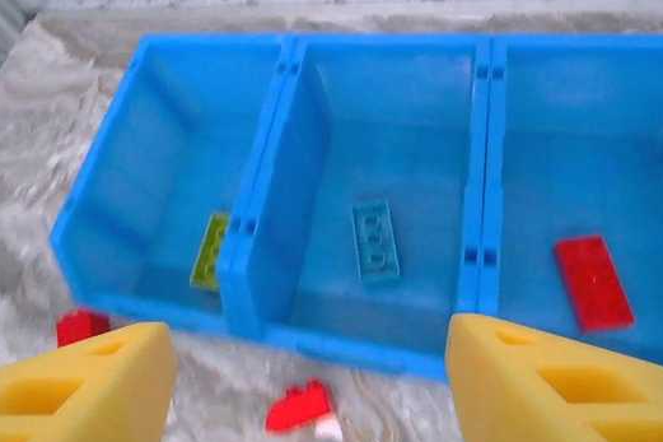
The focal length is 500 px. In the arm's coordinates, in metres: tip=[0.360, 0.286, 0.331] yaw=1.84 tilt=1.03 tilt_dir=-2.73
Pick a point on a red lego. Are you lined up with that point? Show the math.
Red lego: pixel (597, 293)
Where the gripper would land if it went straight down: (419, 435)
Error right in the picture ≈ 0.135 m
Error up in the picture ≈ 0.081 m
Picture right, in the arm's axes = (cos(yaw), sin(yaw)) = (cos(1.84), sin(1.84)) = (-0.266, 0.964)
Picture up, in the arm's axes = (-sin(yaw), cos(yaw)) = (-0.964, -0.266)
Move = error right × picture right + error up × picture up = 0.135 × (-0.266, 0.964) + 0.081 × (-0.964, -0.266) = (-0.114, 0.109) m
Target = tip + move = (0.360, 0.286) + (-0.114, 0.109) = (0.246, 0.395) m
Length of the move = √((-0.114)² + 0.109²) = 0.158 m
Lined up (within 0.02 m)? 0.158 ≥ 0.02, so no
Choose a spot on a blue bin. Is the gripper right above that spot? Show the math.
Blue bin: pixel (379, 121)
Where the gripper would land if it went straight down: (419, 435)
Error right in the picture ≈ 0.001 m
Error up in the picture ≈ 0.261 m
Picture right, in the arm's axes = (cos(yaw), sin(yaw)) = (cos(1.84), sin(1.84)) = (-0.266, 0.964)
Picture up, in the arm's axes = (-sin(yaw), cos(yaw)) = (-0.964, -0.266)
Move = error right × picture right + error up × picture up = 0.001 × (-0.266, 0.964) + 0.261 × (-0.964, -0.266) = (-0.252, -0.068) m
Target = tip + move = (0.360, 0.286) + (-0.252, -0.068) = (0.108, 0.218) m
Length of the move = √((-0.252)² + (-0.068)²) = 0.261 m
Lined up (within 0.02 m)? 0.261 ≥ 0.02, so no
